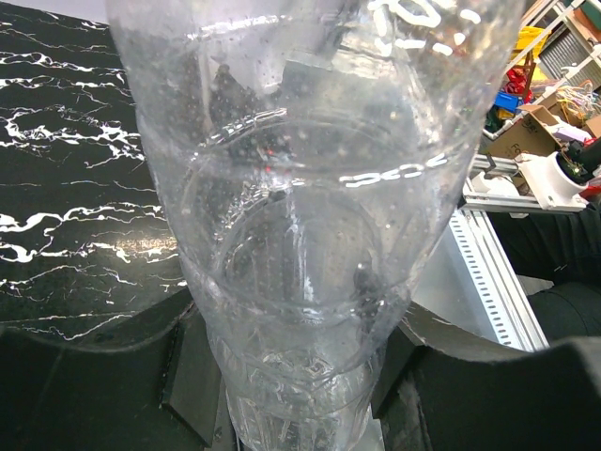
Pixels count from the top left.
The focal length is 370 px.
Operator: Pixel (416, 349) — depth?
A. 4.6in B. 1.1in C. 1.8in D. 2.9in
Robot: D
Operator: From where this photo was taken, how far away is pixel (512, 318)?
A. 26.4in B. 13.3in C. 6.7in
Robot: A
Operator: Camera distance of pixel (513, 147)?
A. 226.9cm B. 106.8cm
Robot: A
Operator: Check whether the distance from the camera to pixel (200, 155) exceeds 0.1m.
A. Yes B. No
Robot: B
